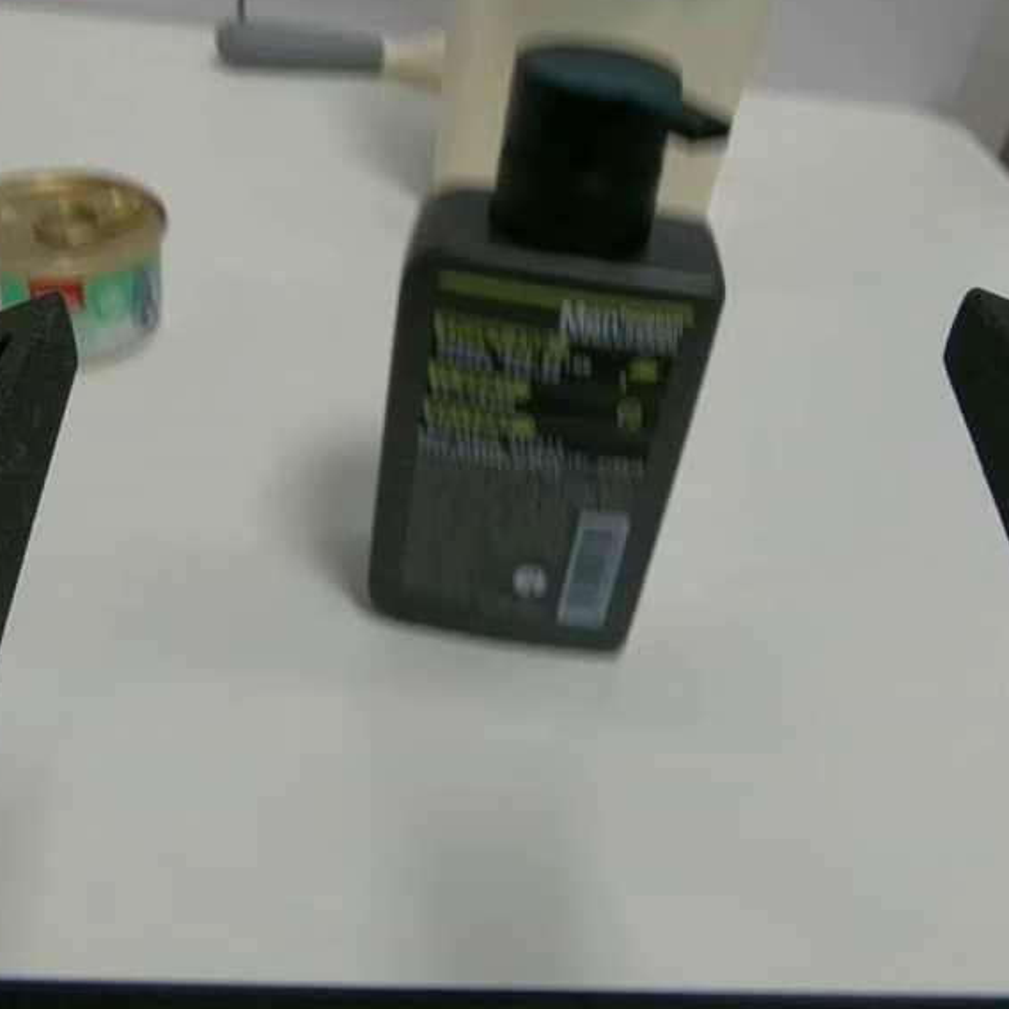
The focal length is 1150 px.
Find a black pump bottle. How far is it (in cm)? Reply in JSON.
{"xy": [561, 284], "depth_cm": 22.0}
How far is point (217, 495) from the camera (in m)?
0.31
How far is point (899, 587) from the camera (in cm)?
30.6
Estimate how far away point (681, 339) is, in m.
0.22
